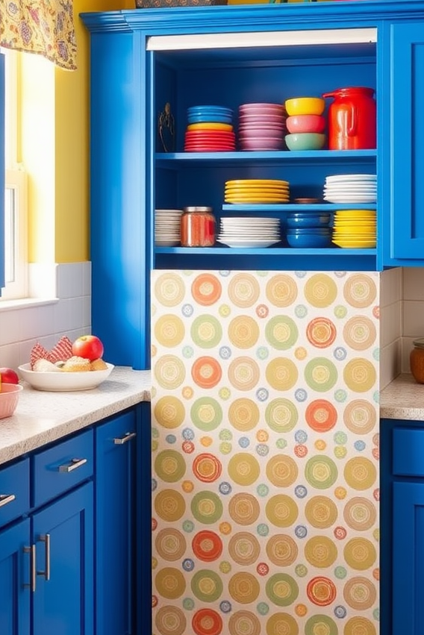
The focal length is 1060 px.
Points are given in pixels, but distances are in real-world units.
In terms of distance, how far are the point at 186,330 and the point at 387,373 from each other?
2.58ft

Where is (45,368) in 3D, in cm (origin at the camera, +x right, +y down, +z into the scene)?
(-53, 16, 337)

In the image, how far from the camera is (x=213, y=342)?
3.32 meters

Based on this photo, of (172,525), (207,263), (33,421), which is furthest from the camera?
(207,263)

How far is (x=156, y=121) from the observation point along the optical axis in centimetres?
395

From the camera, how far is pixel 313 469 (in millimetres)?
3255

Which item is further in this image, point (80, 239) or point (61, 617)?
point (80, 239)

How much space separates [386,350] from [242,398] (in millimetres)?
614

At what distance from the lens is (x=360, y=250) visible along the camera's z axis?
3.69 meters

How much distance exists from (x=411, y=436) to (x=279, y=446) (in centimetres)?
42

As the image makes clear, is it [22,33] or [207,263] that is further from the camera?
[207,263]

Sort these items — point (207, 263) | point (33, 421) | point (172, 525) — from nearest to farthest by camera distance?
point (33, 421) < point (172, 525) < point (207, 263)

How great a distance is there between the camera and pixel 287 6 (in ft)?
11.9

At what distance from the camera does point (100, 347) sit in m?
3.48

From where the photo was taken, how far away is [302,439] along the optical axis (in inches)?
128

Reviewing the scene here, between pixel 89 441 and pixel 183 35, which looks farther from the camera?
pixel 183 35

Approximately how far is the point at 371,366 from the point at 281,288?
36cm

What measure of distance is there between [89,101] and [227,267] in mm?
837

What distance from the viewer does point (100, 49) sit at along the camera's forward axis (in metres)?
3.95

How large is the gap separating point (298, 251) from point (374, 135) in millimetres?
500

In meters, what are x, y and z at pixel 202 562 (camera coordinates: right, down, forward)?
(-0.03, 0.77, 3.37)

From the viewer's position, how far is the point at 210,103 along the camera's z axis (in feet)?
13.7

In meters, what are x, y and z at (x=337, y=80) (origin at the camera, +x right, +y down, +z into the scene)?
(0.48, -0.91, 4.00)
